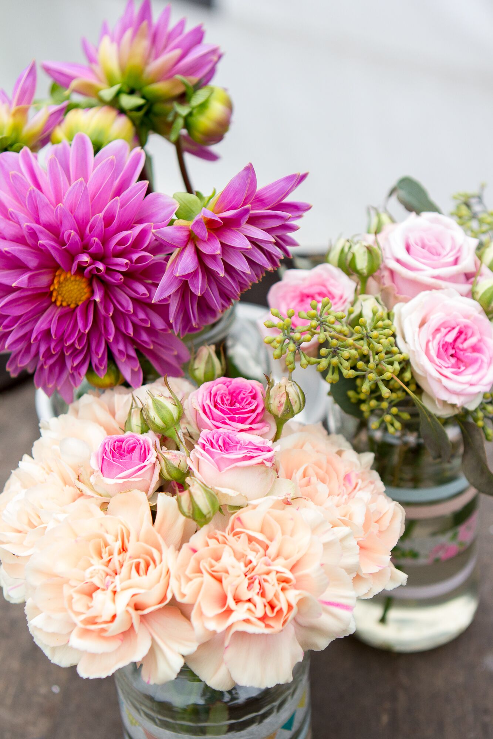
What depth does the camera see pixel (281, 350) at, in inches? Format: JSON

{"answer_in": 16.9}

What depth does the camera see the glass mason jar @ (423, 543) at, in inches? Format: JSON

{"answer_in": 21.0}

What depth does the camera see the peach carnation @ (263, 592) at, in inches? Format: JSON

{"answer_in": 14.7}

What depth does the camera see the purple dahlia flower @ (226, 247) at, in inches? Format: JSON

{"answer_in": 16.3}

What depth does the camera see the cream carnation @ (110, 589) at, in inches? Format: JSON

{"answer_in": 14.7}

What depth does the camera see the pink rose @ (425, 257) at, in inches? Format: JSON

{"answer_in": 18.1}

